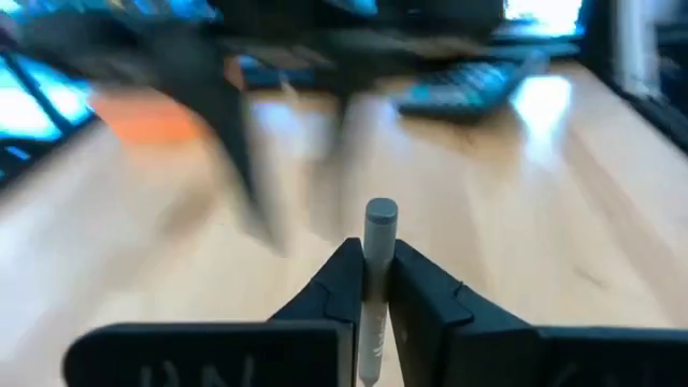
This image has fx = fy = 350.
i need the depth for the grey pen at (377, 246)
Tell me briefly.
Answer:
I'd say 8.7 centimeters.
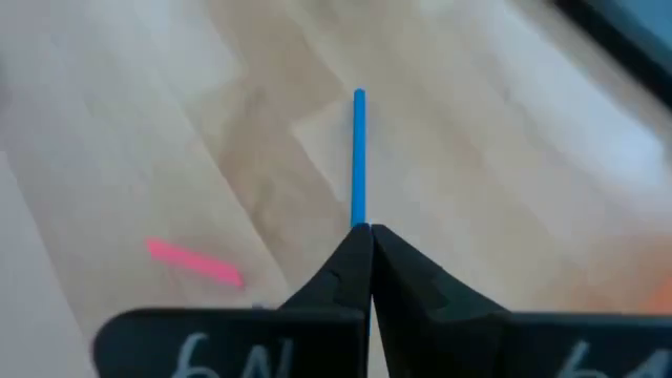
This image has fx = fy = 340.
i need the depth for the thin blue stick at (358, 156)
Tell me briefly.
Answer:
I'd say 20.8 centimeters.
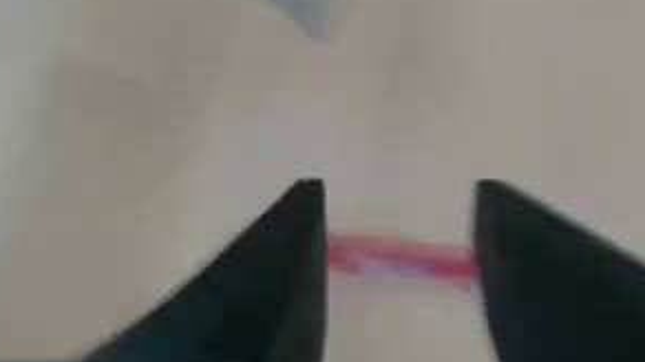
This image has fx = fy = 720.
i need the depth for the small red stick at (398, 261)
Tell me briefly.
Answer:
I'd say 20.3 centimeters.
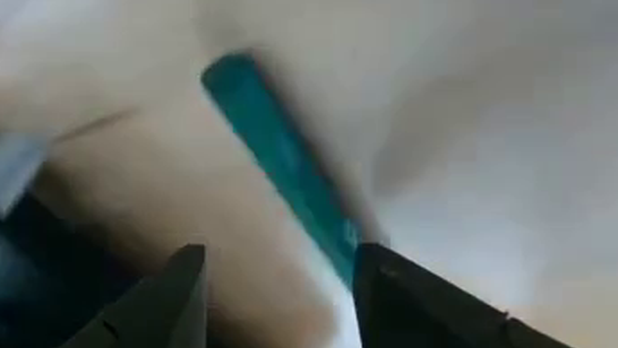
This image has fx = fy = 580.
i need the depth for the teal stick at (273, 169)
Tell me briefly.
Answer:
I'd say 9.8 centimeters.
